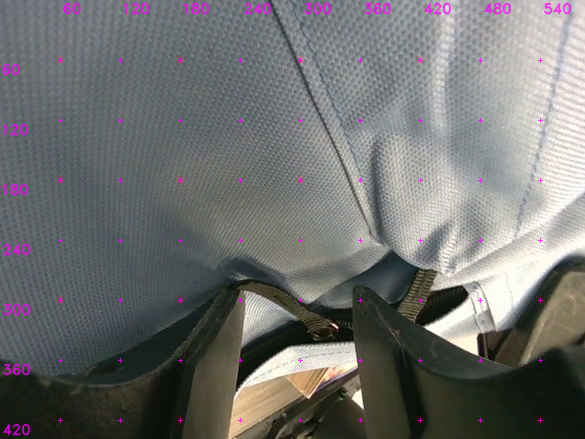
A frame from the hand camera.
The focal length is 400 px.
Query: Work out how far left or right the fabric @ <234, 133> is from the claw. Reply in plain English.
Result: The side offset from the fingertips to the fabric @ <234, 133> works out to 1.4 centimetres left.
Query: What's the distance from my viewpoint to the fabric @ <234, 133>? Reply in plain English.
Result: The fabric @ <234, 133> lies at roughly 9.6 centimetres from the camera.
